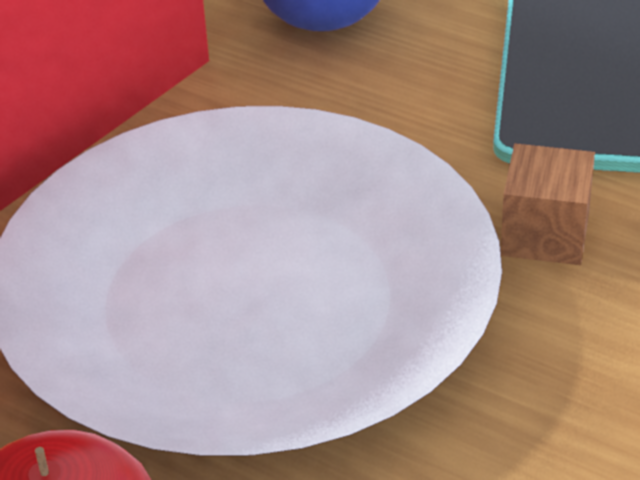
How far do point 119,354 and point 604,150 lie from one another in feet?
0.728

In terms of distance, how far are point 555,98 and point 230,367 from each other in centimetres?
20.5

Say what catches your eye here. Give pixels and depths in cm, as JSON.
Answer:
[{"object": "block", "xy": [547, 204], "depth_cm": 60.7}]

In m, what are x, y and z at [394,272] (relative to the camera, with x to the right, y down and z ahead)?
(0.029, 0.013, 0.617)

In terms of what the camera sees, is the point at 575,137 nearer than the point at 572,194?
No

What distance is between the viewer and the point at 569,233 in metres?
0.614

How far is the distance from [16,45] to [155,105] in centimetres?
9.7

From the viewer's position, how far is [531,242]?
2.039 feet

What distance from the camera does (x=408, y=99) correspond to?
2.327ft

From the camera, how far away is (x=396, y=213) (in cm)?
63.5

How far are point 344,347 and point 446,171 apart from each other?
90 millimetres

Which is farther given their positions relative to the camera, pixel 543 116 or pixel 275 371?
pixel 543 116

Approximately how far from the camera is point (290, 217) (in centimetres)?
64.6

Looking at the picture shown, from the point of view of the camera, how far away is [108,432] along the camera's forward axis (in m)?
0.536

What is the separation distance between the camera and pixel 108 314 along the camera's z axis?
0.607 metres

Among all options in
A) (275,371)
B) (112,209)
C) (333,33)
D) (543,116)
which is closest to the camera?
(275,371)

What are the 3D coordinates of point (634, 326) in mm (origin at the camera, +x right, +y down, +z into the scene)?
(118, 33, 597)

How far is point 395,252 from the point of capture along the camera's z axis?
62.3 cm
